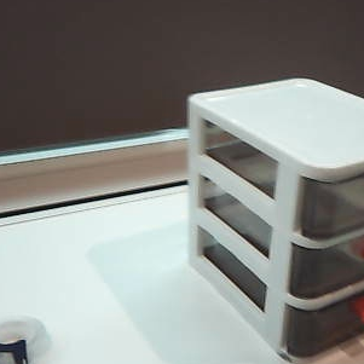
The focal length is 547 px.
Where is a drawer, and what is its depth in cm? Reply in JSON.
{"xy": [316, 138], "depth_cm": 36.9}
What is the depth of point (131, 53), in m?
0.680
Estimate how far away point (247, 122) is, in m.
0.394
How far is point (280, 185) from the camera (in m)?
0.360
